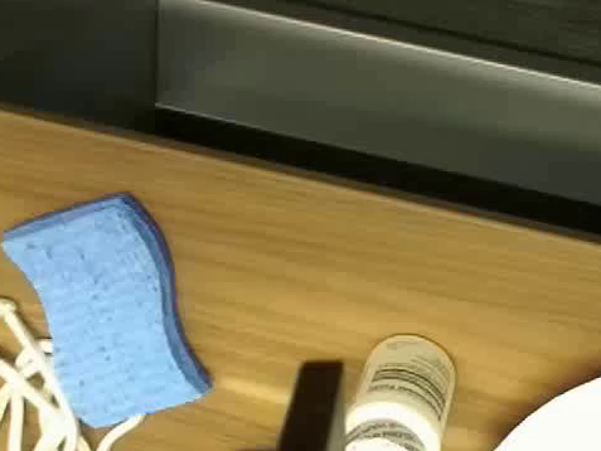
Measured against the white bottle at 397,415, does the blue sponge at 90,253 sit left or right in the frame?
Answer:
left
Is the blue sponge at 90,253 wider than 33 mm in width? Reply YES or NO.
Answer:
YES
Image-space vertical direction of the blue sponge at 90,253 relative to the white bottle at 397,415: up or down?
Answer:
up
